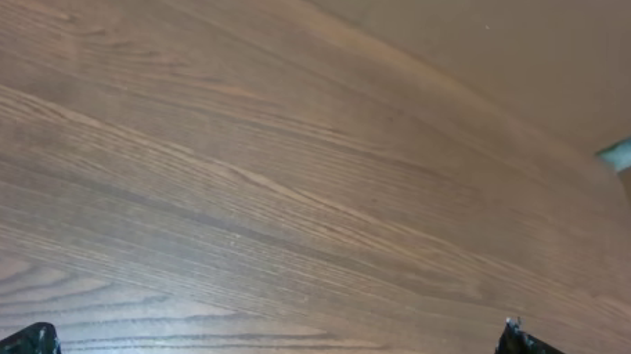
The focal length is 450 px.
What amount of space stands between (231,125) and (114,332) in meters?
0.268

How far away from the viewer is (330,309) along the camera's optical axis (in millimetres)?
483

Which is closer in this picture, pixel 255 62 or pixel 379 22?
pixel 255 62

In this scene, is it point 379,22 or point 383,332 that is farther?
point 379,22

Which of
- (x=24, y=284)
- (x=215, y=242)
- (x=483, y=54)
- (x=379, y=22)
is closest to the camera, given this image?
(x=24, y=284)

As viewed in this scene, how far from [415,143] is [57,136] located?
1.657 feet

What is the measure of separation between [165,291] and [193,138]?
6.88 inches

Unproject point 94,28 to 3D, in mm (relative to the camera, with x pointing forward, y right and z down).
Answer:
(494, -249, -168)

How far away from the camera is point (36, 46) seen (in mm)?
444

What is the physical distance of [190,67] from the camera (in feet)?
1.779

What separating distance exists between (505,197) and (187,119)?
0.550 metres

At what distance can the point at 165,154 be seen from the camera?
46.6 centimetres

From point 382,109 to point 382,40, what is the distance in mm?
173

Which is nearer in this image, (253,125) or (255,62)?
(253,125)

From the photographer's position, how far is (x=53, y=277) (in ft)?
1.156

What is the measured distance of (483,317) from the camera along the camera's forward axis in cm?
60.9

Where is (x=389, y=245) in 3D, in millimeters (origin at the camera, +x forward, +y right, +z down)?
(578, 93, 87)

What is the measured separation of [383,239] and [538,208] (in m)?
0.394

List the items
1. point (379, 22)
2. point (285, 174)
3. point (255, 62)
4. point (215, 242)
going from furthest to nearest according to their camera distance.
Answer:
1. point (379, 22)
2. point (255, 62)
3. point (285, 174)
4. point (215, 242)

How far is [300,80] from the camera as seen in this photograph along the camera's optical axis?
2.106 ft

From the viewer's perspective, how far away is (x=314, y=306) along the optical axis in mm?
475

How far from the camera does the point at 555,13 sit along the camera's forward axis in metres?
0.778

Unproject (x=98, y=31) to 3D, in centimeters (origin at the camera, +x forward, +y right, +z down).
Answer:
(49.5, -24.5, -16.5)
